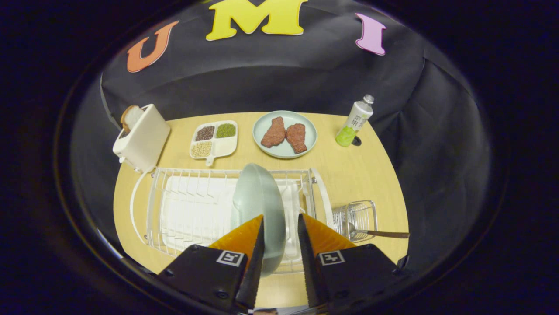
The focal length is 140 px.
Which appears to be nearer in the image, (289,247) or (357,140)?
(289,247)

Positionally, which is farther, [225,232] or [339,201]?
[339,201]

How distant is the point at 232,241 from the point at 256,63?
1.916ft

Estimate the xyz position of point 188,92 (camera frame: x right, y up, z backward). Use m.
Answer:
(-0.416, 0.348, -0.433)

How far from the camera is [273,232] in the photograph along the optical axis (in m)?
0.115

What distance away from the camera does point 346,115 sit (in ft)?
2.238

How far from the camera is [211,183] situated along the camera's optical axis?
0.339 meters

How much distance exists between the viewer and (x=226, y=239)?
0.087 meters

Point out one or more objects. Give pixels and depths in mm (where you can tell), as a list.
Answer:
- white wire dish rack (188,210)
- white toaster (141,135)
- small wire basket (356,215)
- green-labelled bottle (354,122): 361 mm
- pale green plate (257,192)
- spoon (375,233): 197 mm

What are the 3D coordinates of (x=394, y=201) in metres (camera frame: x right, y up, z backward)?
(0.381, -0.160, -0.350)

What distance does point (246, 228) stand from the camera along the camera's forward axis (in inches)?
4.35

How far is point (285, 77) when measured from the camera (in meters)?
0.471

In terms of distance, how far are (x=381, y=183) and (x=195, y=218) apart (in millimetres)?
577

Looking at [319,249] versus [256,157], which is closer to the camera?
[319,249]

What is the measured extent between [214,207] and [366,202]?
1.381ft

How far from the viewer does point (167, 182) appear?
1.036ft

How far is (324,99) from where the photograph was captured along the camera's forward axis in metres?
0.585

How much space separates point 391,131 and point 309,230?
102.1 centimetres
